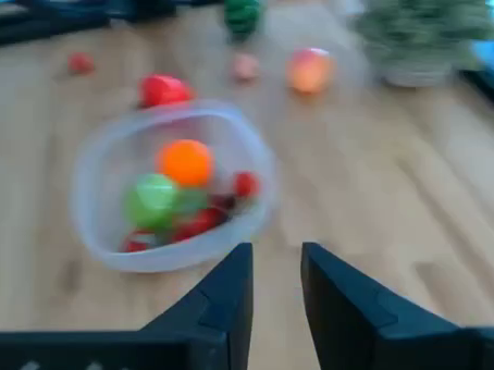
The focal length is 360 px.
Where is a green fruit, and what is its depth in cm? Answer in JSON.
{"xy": [150, 197], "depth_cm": 29.8}
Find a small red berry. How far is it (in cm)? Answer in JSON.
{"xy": [245, 177], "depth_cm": 33.6}
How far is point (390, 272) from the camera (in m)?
0.297
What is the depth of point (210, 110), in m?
0.377
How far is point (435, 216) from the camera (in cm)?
32.7
